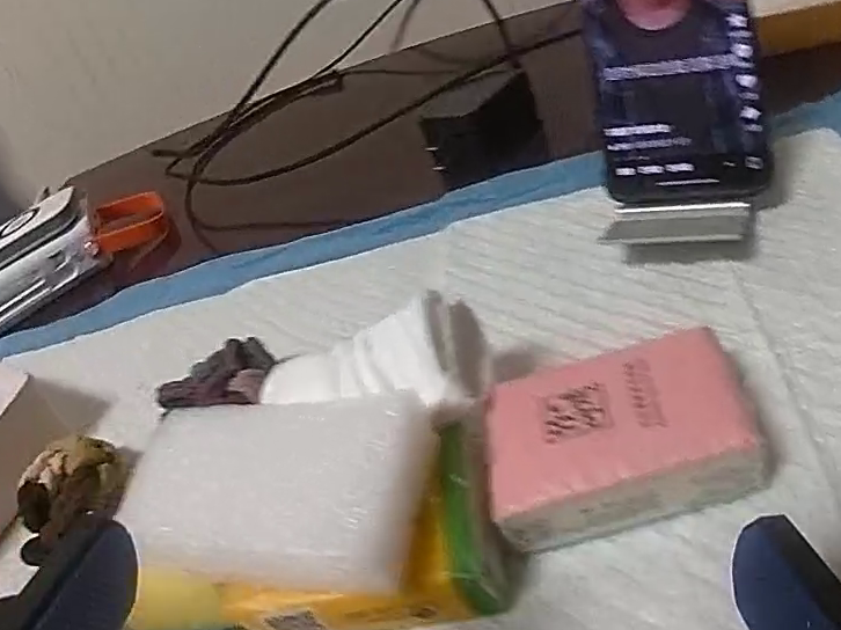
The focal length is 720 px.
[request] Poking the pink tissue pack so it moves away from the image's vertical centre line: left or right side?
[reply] left
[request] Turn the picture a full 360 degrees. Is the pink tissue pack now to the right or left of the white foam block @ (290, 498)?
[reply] right
